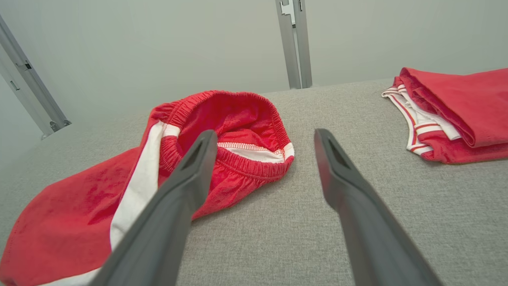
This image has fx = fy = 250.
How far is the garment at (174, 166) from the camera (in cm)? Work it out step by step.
True size ≈ 32.7 cm
Opposite edges: (0, 263), (276, 111)
Size in the image = √((276 - 0)² + (263 - 111)²) = 315 px
Distance = focal length · true size / size in the image = 250 · 32.7 / 315 = 26.0 cm
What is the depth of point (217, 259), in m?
0.212
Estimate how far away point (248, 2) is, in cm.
68.5
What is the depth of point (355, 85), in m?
0.451
